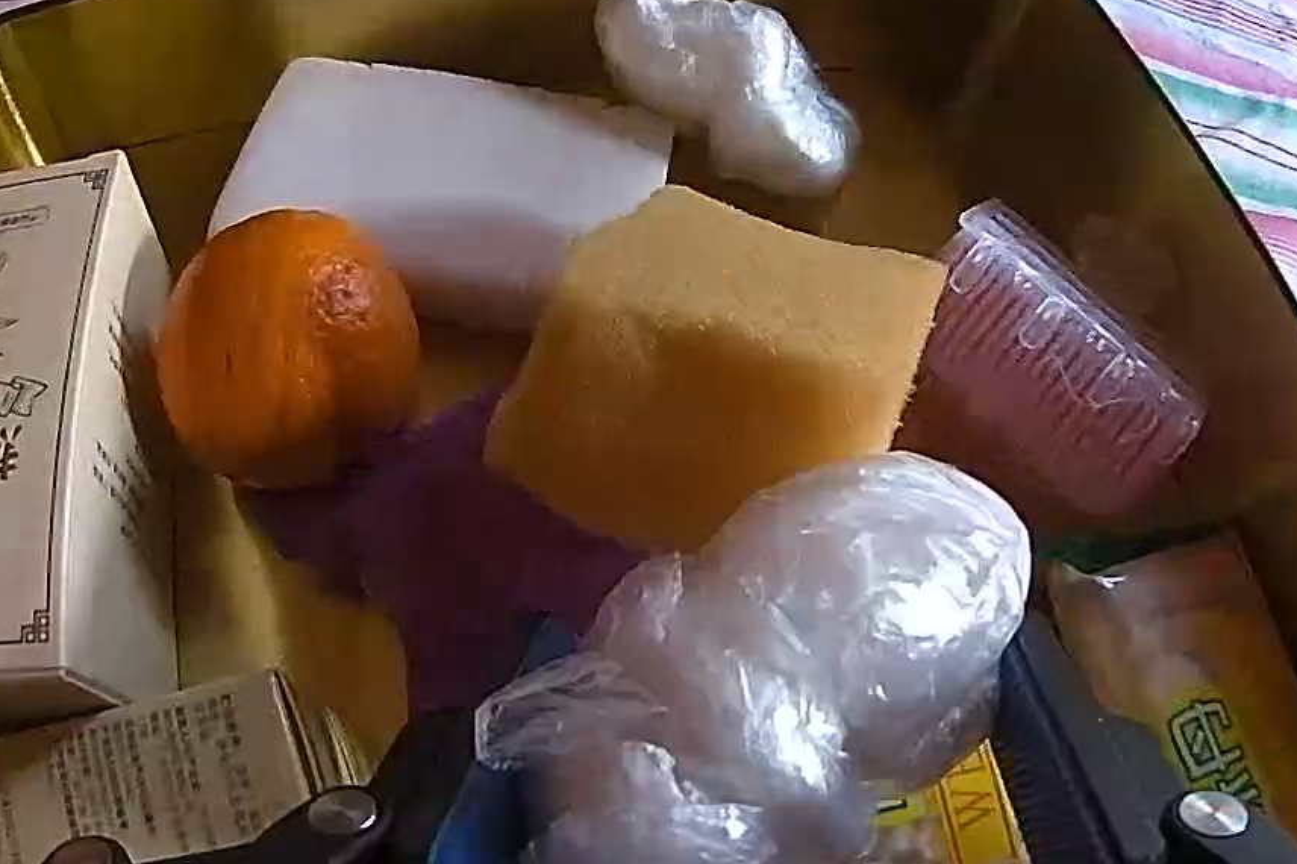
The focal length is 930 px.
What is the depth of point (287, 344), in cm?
13.7
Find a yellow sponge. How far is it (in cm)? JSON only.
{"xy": [706, 353], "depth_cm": 11.7}
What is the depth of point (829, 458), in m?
0.113
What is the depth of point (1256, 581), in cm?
17.7
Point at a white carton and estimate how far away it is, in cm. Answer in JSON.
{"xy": [0, 579], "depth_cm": 9.6}
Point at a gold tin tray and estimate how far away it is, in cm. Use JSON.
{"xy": [985, 79], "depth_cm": 24.8}
